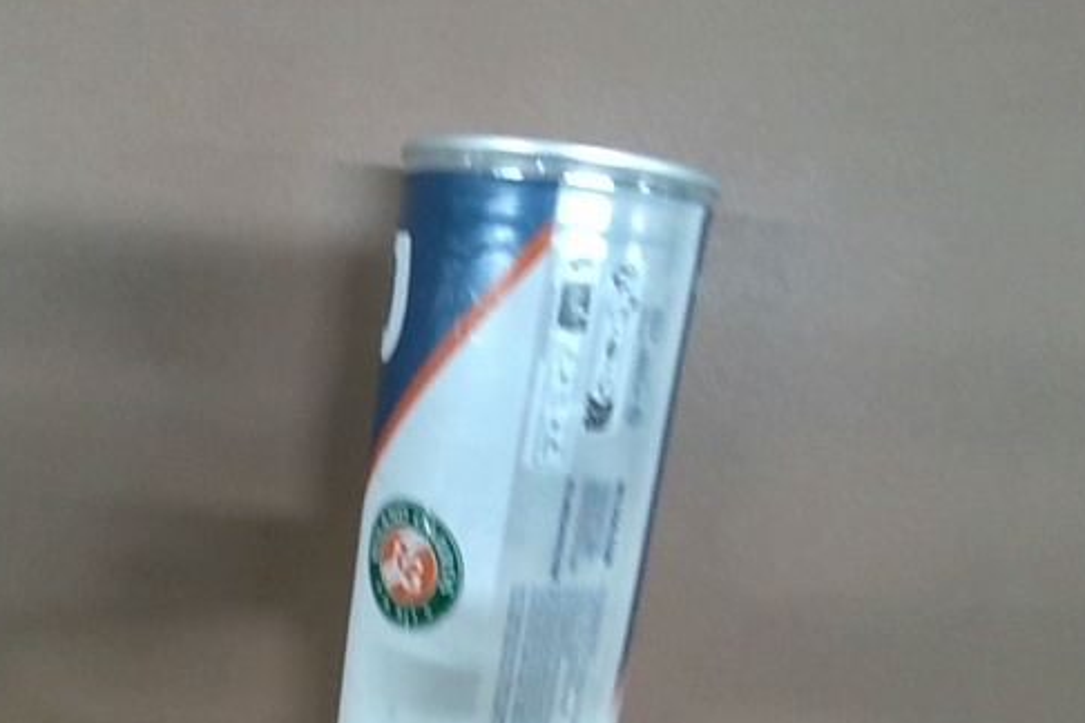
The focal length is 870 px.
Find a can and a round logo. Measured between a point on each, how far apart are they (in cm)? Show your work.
Can: pixel (501, 572), depth ≈ 19.0 cm
Round logo: pixel (416, 565), depth ≈ 19.5 cm
Offset in the image plane ≈ 1.9 cm
Depth offset = 19.5 − 19.0 = 0.5 cm
Straight-line distance = √(offset in the image plane² + depth offset²) = √(1.9² + 0.5²) = 2.0 cm
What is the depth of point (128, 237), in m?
0.243
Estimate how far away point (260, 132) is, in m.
0.237
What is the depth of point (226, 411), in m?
0.253
